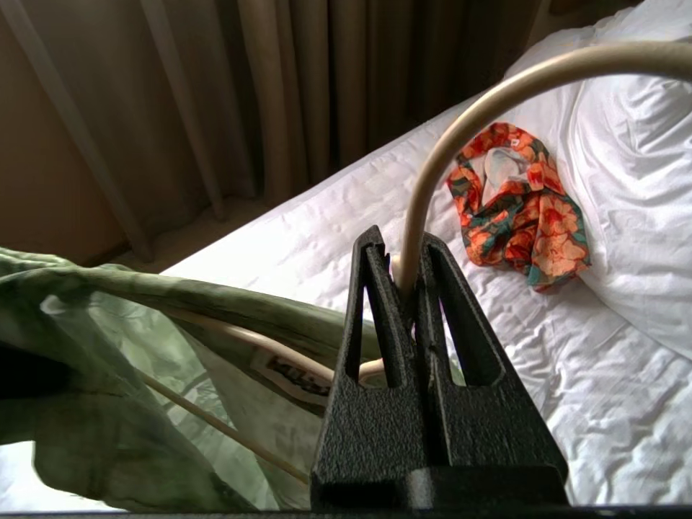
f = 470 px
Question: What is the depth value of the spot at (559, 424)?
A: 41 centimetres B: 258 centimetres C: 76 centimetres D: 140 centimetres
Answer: C

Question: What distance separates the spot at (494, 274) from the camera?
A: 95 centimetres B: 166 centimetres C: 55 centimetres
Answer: A

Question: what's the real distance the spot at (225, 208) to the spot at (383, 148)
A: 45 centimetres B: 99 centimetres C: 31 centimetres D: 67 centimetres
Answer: B

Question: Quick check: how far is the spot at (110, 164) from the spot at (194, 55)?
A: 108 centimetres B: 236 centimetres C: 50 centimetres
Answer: C

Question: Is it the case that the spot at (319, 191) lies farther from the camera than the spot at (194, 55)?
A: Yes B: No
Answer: B

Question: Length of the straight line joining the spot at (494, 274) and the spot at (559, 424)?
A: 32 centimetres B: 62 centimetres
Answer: A

